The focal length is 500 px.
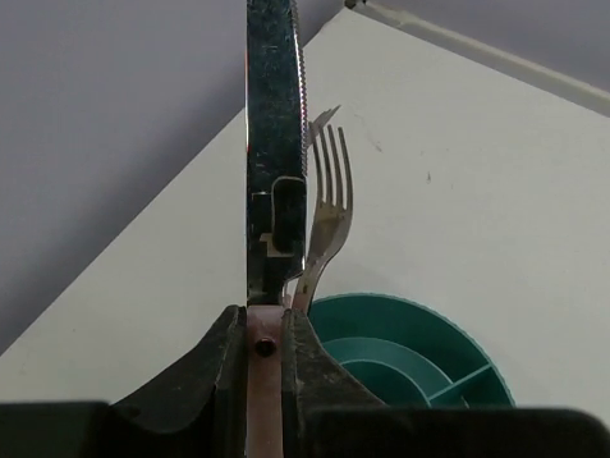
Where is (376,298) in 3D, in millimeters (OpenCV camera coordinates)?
(39, 38, 271)

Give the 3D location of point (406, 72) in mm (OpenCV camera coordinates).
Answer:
(93, -144, 474)

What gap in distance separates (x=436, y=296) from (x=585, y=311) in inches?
3.94

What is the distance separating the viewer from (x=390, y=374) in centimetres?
25.3

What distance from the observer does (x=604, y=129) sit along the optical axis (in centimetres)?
42.5

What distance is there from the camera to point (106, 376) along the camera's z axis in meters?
0.350

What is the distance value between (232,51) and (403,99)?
15.8 centimetres

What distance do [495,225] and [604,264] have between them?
0.079 m

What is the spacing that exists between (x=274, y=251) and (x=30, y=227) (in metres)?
0.303

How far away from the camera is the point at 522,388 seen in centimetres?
32.4

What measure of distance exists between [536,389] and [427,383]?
116 mm

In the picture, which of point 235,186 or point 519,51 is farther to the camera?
point 519,51

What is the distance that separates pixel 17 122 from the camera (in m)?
0.314

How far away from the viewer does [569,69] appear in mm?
468

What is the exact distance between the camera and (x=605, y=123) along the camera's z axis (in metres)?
0.428

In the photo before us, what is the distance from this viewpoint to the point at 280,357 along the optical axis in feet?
0.393

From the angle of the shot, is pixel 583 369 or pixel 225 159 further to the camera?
pixel 225 159

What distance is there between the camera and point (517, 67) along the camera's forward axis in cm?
48.4

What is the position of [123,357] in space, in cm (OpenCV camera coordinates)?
(-13.4, 9.4, 35.6)

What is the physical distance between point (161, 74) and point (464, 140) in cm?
25.3

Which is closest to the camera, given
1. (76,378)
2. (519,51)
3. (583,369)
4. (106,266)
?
(583,369)

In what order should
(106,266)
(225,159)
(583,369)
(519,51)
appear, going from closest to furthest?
(583,369) → (106,266) → (225,159) → (519,51)

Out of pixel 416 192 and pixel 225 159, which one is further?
pixel 225 159
